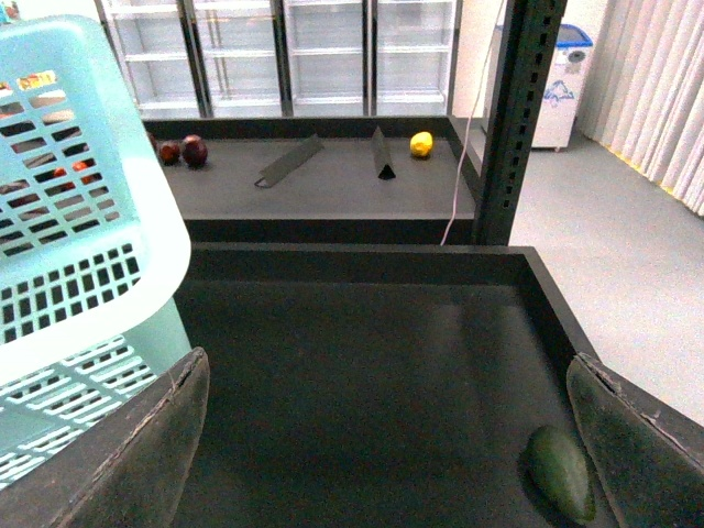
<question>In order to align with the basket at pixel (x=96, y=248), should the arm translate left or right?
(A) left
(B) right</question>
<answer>A</answer>
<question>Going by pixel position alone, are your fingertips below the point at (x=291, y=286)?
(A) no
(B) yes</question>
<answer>B</answer>
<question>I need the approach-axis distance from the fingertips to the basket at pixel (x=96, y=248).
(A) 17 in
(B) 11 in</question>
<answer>B</answer>
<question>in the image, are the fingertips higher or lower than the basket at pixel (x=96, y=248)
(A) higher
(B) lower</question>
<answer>B</answer>
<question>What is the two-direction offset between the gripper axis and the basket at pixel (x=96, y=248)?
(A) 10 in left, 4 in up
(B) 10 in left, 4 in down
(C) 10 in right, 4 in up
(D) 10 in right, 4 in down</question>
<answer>B</answer>
